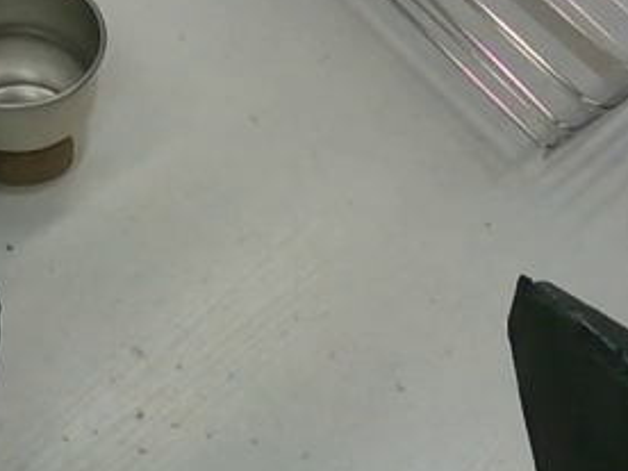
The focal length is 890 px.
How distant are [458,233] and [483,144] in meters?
0.062

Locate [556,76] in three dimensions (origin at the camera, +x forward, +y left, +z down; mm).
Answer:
(529, -144, -95)

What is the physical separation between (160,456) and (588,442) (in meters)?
0.304

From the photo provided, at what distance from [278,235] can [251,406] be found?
0.293 feet

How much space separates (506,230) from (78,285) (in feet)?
0.747

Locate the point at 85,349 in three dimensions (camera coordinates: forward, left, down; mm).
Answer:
(403, 104, 51)

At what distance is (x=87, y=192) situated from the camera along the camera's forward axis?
1.435 feet

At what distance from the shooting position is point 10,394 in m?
0.386

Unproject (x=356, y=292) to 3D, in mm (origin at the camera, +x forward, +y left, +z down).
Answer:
(448, -21, 28)

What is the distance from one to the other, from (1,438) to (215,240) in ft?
0.443

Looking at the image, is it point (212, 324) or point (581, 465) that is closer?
point (581, 465)

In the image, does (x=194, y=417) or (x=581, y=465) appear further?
(x=194, y=417)

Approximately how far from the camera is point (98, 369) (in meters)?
0.400

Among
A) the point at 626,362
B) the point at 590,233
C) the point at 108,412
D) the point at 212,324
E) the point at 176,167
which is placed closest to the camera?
the point at 626,362

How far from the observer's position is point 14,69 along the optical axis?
1.437ft

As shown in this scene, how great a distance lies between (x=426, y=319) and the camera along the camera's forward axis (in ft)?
1.477

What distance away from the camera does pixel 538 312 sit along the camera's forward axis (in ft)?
0.434

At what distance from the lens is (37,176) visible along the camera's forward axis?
41.8 cm

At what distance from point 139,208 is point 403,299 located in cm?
14.0

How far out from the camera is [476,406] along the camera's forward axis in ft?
1.429

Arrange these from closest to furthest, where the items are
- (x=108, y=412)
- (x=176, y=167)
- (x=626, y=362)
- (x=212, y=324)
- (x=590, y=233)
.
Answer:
(x=626, y=362), (x=108, y=412), (x=212, y=324), (x=176, y=167), (x=590, y=233)

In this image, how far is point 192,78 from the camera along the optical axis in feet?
1.580
